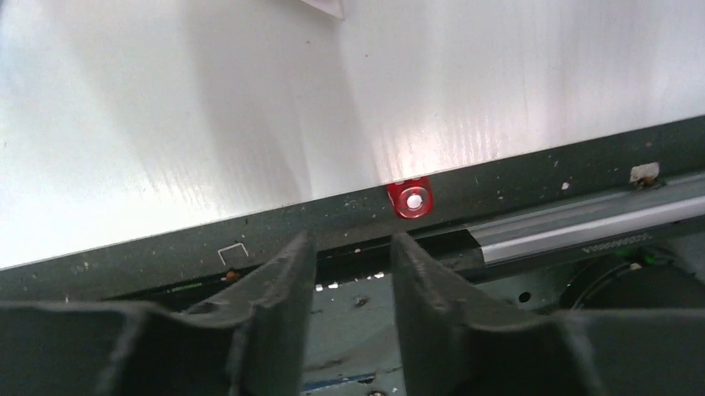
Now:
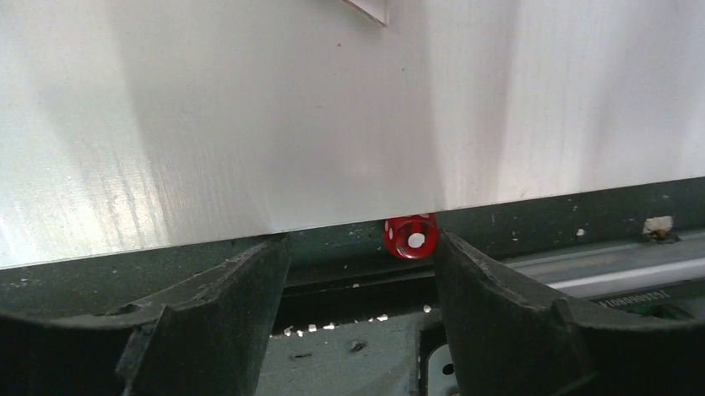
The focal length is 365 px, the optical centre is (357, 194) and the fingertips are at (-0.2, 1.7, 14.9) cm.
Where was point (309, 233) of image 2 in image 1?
[311, 207]
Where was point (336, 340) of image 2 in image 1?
[341, 297]
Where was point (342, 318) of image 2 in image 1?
[344, 278]
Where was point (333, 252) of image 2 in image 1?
[334, 222]
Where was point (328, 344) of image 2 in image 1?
[335, 301]
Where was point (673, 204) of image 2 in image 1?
[658, 151]
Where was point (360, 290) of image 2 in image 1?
[361, 254]
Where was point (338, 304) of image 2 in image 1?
[341, 266]
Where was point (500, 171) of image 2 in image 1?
[469, 136]
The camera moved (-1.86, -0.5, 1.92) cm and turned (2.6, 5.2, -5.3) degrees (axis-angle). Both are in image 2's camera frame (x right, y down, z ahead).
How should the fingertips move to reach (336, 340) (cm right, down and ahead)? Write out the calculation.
In image 1: (341, 297)
Lens distortion: small
Without the rotation = (341, 297) rotated by (-2.6, -5.2, 5.3) degrees = (297, 313)
Parallax in x = 297 − 336 = -39 px
Pixels from centre = 297 − 357 = -60 px
Depth = (focal length × move right − pixels from centre × move ahead) ÷ parallax = (365 × (-1.86) − (-60) × 1.92) ÷ (-39) = (-678.9 − (-115.2)) ÷ (-39) = -563.7 ÷ (-39) = 14.5 cm
Right of the camera = (x − centre x) × depth ÷ focal length = (336 − 357) × 14.5 ÷ 365 = -0.8 cm
Down from the camera = (y − centre y) × depth ÷ focal length = (340 − 194) × 14.5 ÷ 365 = 5.8 cm
Offset = (right, down, depth) − fingertips = (-0.8, 5.8, 14.5) − (-0.2, 1.7, 14.9) = (-0.6, 4.1, -0.4) cm
Between the fingers? no
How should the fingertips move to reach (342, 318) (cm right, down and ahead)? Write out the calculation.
In image 1: (344, 278)
Lens distortion: small
Without the rotation = (344, 278) rotated by (-2.6, -5.2, 5.3) degrees = (302, 293)
Parallax in x = 302 − 342 = -40 px
Pixels from centre = 302 − 357 = -55 px
Depth = (focal length × move right − pixels from centre × move ahead) ÷ parallax = (365 × (-1.86) − (-55) × 1.92) ÷ (-40) = (-678.9 − (-105.6)) ÷ (-40) = -573.3 ÷ (-40) = 14.3 cm
Right of the camera = (x − centre x) × depth ÷ focal length = (342 − 357) × 14.3 ÷ 365 = -0.6 cm
Down from the camera = (y − centre y) × depth ÷ focal length = (318 − 194) × 14.3 ÷ 365 = 4.9 cm
Offset = (right, down, depth) − fingertips = (-0.6, 4.9, 14.3) − (-0.2, 1.7, 14.9) = (-0.4, 3.2, -0.6) cm
Between the fingers? maybe
